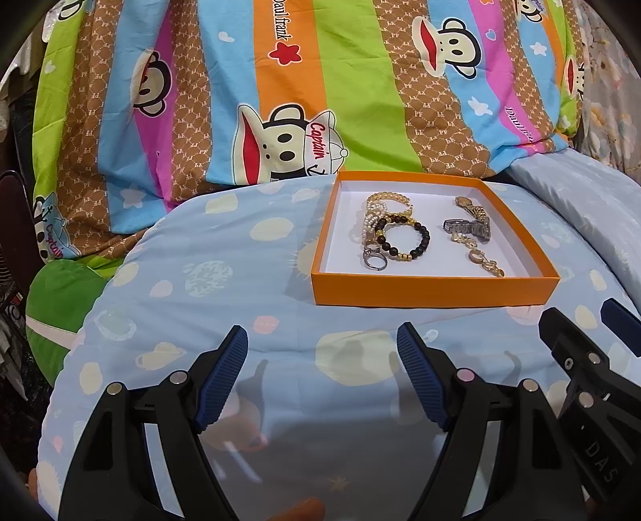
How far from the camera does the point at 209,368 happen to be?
0.245 feet

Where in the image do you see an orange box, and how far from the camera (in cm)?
(433,290), 15.3 cm

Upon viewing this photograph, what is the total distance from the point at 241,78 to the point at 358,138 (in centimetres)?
25.8

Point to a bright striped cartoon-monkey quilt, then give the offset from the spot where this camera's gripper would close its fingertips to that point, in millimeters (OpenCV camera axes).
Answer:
[281, 100], offset (-73, -334, 257)

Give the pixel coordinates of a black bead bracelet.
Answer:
(425, 236)

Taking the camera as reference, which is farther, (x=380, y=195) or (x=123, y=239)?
(x=123, y=239)

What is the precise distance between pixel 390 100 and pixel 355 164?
153 mm

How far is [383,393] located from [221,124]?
507mm

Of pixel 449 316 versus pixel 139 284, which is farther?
pixel 139 284

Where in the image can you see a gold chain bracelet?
(387,197)

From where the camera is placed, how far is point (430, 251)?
0.714ft

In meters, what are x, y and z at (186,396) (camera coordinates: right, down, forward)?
(-0.043, 0.044, 0.062)

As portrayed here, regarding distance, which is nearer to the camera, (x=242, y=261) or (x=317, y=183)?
(x=242, y=261)

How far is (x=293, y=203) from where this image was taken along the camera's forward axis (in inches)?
12.25

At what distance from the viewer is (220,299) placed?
194 mm

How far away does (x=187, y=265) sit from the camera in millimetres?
235

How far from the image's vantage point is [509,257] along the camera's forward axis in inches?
7.73

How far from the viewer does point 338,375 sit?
0.447 ft

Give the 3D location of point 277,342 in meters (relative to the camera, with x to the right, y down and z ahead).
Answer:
(-0.029, 0.055, 0.159)

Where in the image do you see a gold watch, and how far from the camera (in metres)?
[475, 208], 0.255 metres

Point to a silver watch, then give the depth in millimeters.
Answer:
(467,227), 234 millimeters

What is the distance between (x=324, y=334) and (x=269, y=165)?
1.147 ft

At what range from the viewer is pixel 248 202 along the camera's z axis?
1.058 ft
